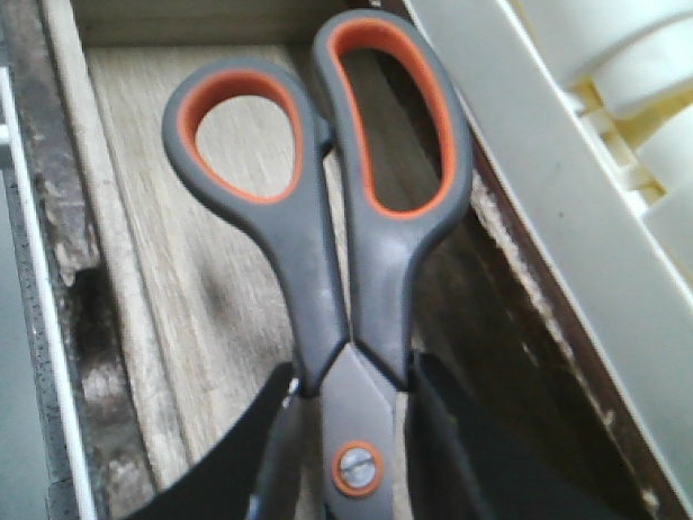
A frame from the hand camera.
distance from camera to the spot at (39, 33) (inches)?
roughly 5.5 inches
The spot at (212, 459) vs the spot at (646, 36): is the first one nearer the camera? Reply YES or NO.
YES
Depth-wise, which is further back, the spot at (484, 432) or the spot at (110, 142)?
the spot at (110, 142)
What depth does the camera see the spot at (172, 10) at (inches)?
roughly 8.8 inches
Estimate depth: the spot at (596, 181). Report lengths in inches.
roughly 4.8 inches
